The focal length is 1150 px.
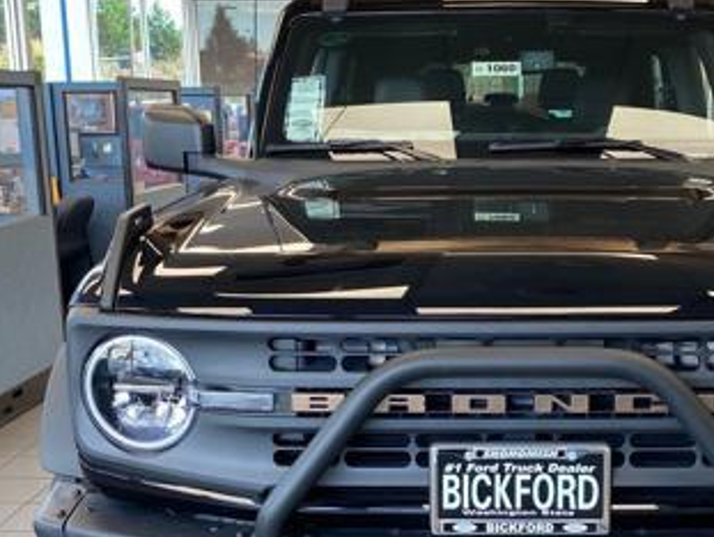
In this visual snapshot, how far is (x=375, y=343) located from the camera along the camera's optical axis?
5.43 feet

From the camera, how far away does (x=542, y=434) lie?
1.62 meters

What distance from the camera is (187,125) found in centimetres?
271

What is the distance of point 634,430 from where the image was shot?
1.60 meters

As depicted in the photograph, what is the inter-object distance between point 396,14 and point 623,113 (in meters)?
0.61

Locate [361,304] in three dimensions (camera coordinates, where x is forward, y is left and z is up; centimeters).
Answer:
(166, -1, -5)

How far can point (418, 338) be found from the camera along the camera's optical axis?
163 centimetres

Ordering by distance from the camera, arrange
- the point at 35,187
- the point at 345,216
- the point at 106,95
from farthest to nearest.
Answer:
1. the point at 106,95
2. the point at 35,187
3. the point at 345,216

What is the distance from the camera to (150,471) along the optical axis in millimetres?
1742

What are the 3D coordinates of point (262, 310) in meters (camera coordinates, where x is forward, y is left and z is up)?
(1.69, 0.13, -0.06)

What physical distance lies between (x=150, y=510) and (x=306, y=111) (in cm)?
128

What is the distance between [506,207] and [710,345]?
21.0 inches

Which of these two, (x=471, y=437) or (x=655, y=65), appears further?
(x=655, y=65)

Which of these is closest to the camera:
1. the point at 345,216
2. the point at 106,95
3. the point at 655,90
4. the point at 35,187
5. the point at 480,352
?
the point at 480,352

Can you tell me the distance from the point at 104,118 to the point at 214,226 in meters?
5.58

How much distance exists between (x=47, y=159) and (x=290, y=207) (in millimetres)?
3806

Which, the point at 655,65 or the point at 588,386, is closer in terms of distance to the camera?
the point at 588,386

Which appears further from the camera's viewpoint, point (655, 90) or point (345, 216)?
point (655, 90)

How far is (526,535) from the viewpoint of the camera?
160 cm

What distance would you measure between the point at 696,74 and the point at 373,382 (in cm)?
154

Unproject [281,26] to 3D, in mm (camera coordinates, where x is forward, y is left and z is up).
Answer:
(2903, 179, 589)

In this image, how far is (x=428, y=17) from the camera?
283 cm

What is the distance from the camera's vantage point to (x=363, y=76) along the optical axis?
9.22ft
